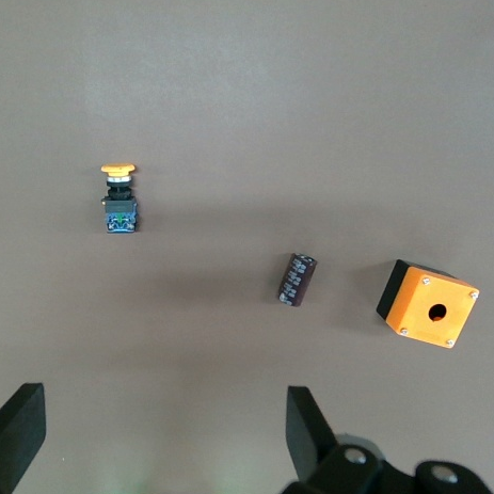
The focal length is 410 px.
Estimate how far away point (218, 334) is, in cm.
55.6
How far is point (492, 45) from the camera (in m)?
0.45
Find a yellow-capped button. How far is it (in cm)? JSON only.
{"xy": [121, 196], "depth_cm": 48.3}
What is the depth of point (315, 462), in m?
0.11
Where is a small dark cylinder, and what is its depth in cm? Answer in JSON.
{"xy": [298, 277], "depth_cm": 50.3}
